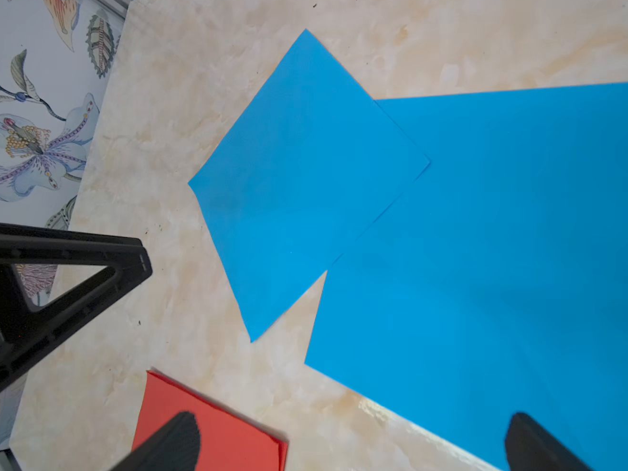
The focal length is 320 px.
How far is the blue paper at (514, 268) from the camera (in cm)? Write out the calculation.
True size ≈ 18.7 cm
Edge pixels: (479, 457), (549, 89)
Apparent size = √((549 - 479)² + (457 - 89)²) = 375 px
Depth = focal length · true size / apparent size = 320 · 18.7 / 375 = 16.0 cm
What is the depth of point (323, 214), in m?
0.246
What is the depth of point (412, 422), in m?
0.183
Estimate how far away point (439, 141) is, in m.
0.206
